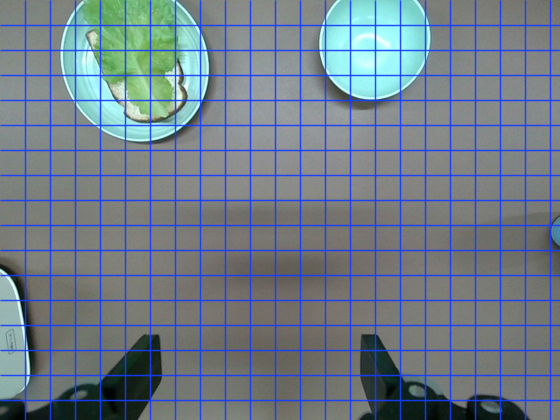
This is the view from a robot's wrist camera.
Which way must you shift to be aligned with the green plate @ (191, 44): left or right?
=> left
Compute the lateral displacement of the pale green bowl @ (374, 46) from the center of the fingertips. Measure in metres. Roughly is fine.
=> right by 0.13 m
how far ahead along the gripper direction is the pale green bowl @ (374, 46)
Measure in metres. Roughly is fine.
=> about 0.31 m
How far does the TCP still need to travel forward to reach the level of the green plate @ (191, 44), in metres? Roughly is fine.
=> about 0.32 m
